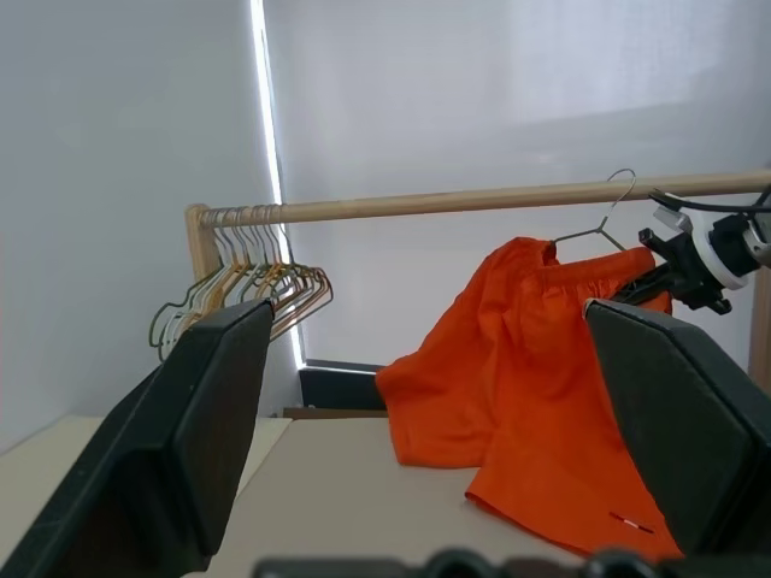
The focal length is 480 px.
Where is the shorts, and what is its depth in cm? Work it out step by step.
Location: (519, 344)
Edge pixels: (509, 242), (533, 532)
Size in the image = √((533 − 509)² + (532 − 242)²) = 291 px
Real size ≈ 34.1 cm
Depth = focal length × real size ÷ size in the image = 480 × 34.1 ÷ 291 = 56.2 cm
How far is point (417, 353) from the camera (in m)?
0.683
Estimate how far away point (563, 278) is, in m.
0.559
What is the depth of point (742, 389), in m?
0.067
